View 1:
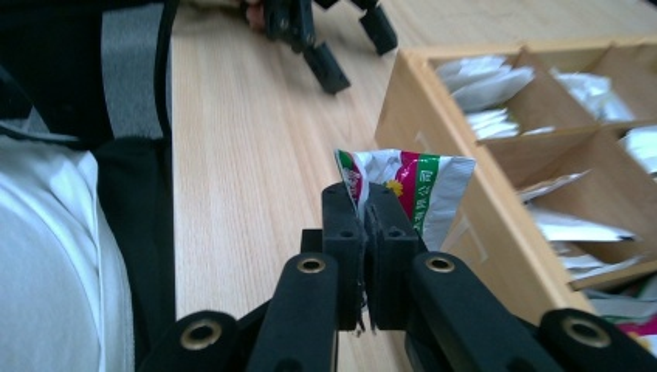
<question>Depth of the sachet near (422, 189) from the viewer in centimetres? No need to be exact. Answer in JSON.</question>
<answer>{"result_cm": 11}</answer>
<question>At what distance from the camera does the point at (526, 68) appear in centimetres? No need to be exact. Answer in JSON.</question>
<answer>{"result_cm": 20}</answer>
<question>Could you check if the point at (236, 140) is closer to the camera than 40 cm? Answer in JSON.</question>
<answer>{"result": true}</answer>
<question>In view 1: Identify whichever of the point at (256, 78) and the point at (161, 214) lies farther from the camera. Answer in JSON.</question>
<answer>{"result": "point at (256, 78)"}</answer>
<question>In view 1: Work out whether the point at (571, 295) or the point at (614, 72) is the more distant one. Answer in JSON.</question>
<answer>{"result": "point at (614, 72)"}</answer>
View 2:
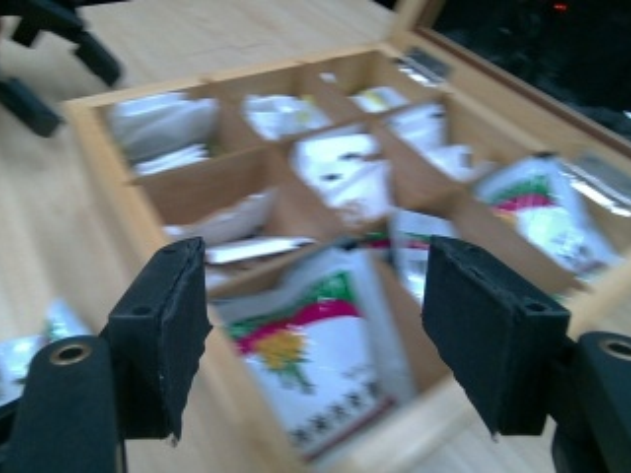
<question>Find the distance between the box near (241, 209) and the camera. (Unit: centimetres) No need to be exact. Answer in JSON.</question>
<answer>{"result_cm": 21}</answer>
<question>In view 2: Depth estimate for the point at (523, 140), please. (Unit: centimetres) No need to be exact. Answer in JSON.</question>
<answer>{"result_cm": 26}</answer>
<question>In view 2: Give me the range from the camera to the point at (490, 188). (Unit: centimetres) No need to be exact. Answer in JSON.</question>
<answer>{"result_cm": 23}</answer>
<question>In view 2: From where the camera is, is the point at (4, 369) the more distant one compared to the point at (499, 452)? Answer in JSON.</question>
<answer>{"result": false}</answer>
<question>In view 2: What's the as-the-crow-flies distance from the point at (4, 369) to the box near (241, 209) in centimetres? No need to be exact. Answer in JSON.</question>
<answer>{"result_cm": 13}</answer>
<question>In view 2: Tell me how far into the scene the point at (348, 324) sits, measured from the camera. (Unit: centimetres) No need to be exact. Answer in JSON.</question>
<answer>{"result_cm": 17}</answer>
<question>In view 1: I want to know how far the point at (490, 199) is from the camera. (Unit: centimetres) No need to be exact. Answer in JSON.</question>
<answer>{"result_cm": 14}</answer>
